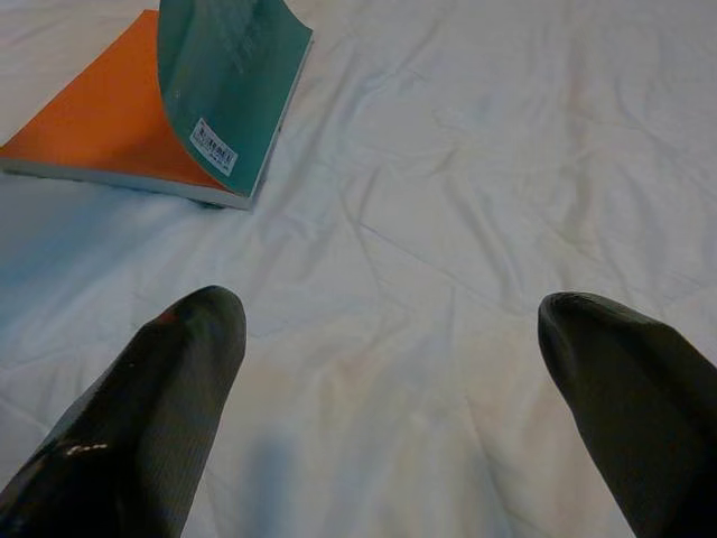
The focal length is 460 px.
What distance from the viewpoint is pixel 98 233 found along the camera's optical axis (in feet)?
0.785

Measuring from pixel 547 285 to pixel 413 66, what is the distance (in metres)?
0.222

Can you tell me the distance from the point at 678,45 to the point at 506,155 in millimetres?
256

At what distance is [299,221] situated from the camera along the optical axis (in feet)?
0.824

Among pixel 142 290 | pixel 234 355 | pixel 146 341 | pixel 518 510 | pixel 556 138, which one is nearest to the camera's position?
pixel 146 341

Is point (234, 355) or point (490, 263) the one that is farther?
point (490, 263)

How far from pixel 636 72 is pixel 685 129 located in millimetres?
83

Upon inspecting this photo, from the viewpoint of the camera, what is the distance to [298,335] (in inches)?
8.14

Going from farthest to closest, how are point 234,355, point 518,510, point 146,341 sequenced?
point 518,510 > point 234,355 > point 146,341

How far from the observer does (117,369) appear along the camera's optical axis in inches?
2.63

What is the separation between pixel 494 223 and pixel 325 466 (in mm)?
156

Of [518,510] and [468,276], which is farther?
[468,276]

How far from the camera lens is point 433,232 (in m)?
0.248

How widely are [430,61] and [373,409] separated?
0.970 feet

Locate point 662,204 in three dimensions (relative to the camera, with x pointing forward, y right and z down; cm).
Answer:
(26.6, 17.8, -3.6)

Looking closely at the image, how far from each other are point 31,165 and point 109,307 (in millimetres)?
113

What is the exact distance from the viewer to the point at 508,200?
0.266 metres

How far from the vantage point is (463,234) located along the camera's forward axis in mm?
247

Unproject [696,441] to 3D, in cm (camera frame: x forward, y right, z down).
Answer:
(6.0, 4.4, 2.3)

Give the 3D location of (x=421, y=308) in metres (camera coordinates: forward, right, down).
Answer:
(0.217, 0.029, 0.021)

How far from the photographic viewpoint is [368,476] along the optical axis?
0.173m

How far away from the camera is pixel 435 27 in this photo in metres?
0.407

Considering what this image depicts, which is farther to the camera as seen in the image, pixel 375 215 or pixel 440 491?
pixel 375 215
